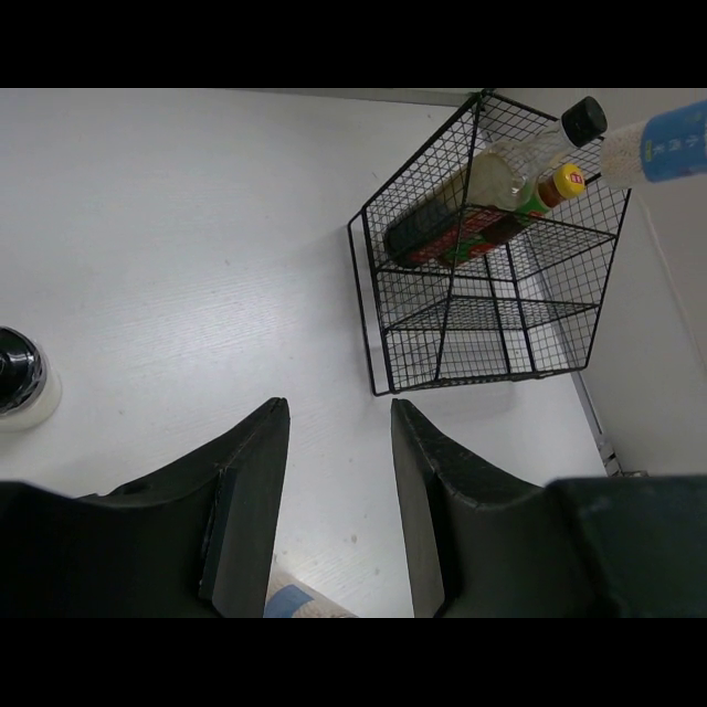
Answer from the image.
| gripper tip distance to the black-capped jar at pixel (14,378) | 0.227 metres |
